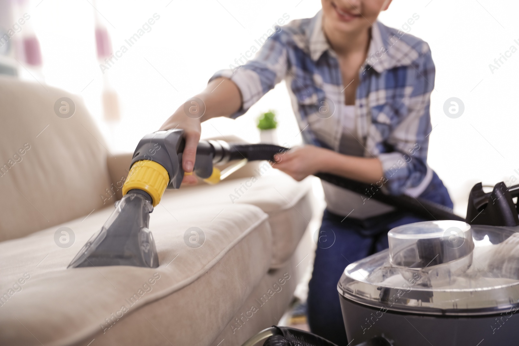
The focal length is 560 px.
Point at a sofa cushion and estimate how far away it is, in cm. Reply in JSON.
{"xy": [261, 196], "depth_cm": 145.8}
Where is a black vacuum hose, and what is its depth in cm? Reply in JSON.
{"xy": [354, 185], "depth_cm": 135.4}
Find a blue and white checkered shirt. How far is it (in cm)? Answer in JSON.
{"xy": [375, 95], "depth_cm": 137.6}
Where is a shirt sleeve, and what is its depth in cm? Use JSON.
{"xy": [411, 134], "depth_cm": 139.0}
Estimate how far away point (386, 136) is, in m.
1.414
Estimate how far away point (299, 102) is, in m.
1.447
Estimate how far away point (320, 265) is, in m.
1.468
